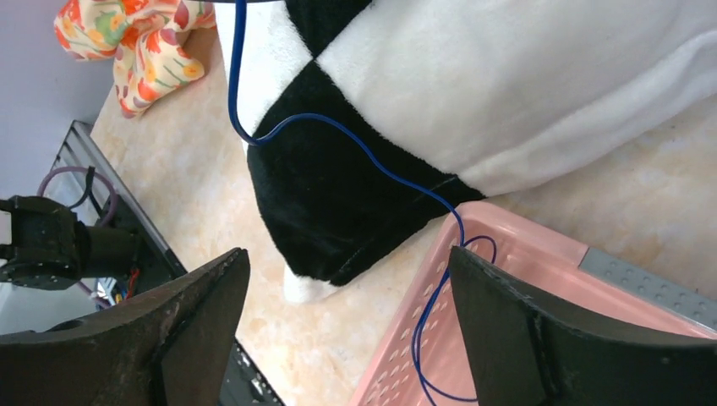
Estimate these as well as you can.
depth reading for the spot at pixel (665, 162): 21.8cm
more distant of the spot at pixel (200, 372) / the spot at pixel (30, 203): the spot at pixel (30, 203)
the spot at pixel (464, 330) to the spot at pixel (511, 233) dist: 6.9cm
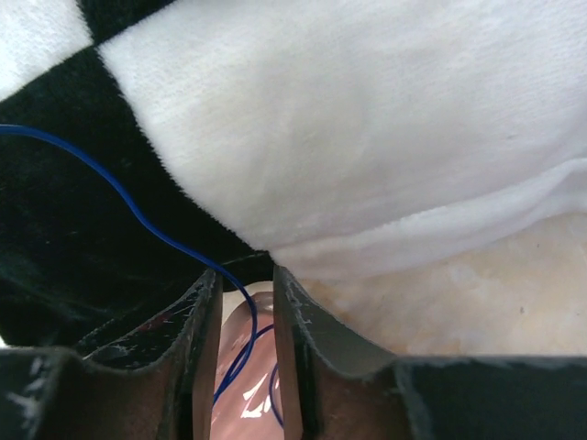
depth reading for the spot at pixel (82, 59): 9.4cm
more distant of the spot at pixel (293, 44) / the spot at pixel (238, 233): the spot at pixel (238, 233)
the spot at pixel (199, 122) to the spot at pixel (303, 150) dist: 2.8cm
